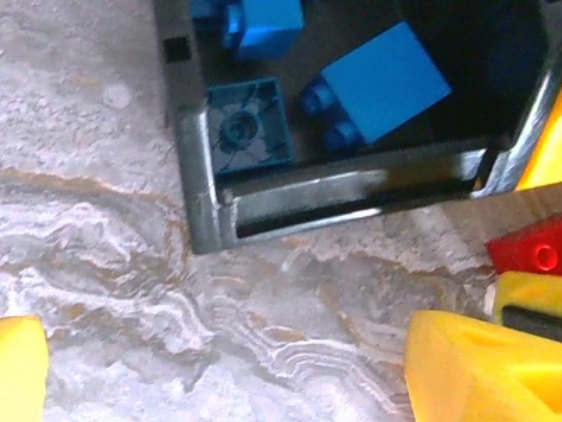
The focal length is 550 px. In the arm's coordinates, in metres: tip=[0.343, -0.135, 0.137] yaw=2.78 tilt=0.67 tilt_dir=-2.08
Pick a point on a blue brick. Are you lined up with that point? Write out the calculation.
Blue brick: pixel (386, 82)
Going straight down, the gripper lands at: (185, 296)
Gap right in the image ≈ 0.068 m
Gap up in the image ≈ 0.076 m
Image right, in the arm's axes = (cos(yaw), sin(yaw)) = (cos(2.78), sin(2.78)) = (-0.935, 0.354)
Image up, in the arm's axes = (-sin(yaw), cos(yaw)) = (-0.354, -0.935)
Move = gap right · image right + gap up · image up = 0.068 · (-0.935, 0.354) + 0.076 · (-0.354, -0.935) = (-0.090, -0.047) m
Target = tip + move = (0.343, -0.135) + (-0.090, -0.047) = (0.253, -0.182) m
Length of the move = √((-0.090)² + (-0.047)²) = 0.102 m
Lined up (within 0.02 m)? 0.102 ≥ 0.02, so no
